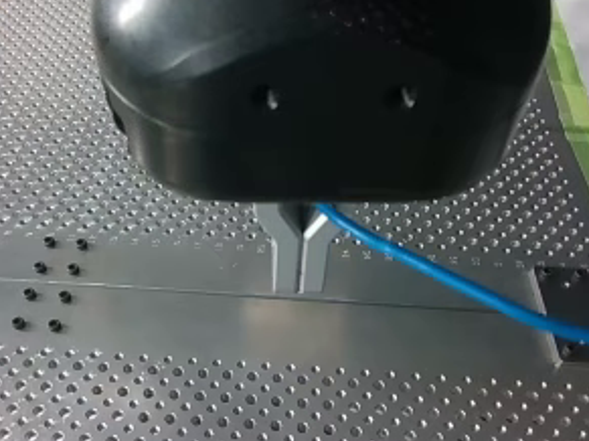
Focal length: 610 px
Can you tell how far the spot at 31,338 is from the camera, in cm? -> About 49.1 cm.
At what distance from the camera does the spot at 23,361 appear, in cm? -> The spot at 23,361 sits about 47.7 cm away.
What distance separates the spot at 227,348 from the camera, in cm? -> 49.9 cm or so.
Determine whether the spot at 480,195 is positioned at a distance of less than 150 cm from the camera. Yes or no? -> Yes
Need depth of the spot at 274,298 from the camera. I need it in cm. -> Looks like 53.8 cm.
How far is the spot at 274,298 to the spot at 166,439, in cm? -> About 15.4 cm, straight-line.
